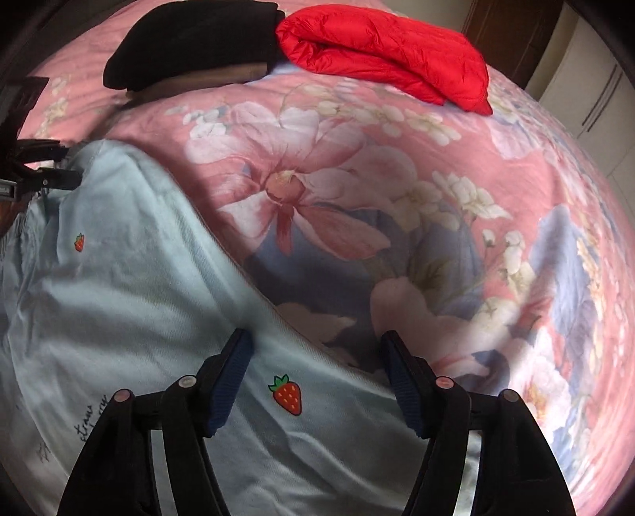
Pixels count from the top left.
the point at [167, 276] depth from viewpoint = 10.6 cm.
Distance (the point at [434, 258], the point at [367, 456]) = 10.5 cm.
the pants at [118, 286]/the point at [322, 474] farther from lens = The pants at [118, 286].
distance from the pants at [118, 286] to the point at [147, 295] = 2.2 cm.
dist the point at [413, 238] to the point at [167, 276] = 13.1 cm.
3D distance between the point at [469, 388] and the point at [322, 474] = 8.2 cm.
